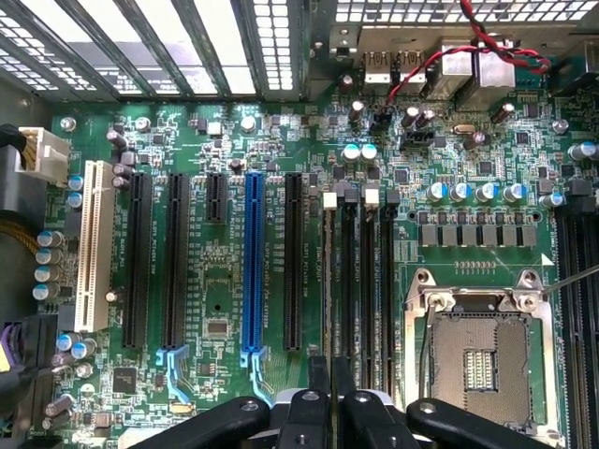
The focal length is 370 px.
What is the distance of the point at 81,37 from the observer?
0.492 ft

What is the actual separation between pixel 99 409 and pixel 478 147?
0.24 metres

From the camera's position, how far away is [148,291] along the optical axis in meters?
0.19

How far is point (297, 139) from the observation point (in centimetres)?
20.2

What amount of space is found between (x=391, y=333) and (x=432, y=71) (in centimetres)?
13.6

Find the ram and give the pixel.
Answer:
[328,282]

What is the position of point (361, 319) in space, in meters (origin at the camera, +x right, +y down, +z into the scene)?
(0.033, 0.047, 0.190)

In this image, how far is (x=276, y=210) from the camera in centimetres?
19.8

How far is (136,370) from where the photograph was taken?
19.0cm

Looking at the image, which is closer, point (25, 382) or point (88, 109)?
point (25, 382)

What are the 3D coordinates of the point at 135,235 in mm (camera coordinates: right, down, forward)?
(-86, 3, 192)

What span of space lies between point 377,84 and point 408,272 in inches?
3.92

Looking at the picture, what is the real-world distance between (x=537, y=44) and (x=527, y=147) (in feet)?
0.17

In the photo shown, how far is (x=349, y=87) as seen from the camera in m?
0.20

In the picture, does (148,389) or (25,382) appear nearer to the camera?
(25,382)

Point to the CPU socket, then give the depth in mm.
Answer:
(482, 355), 188 mm

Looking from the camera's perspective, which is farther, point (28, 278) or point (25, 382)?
point (28, 278)

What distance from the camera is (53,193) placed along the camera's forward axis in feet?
0.65

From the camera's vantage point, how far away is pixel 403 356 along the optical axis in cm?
18.9
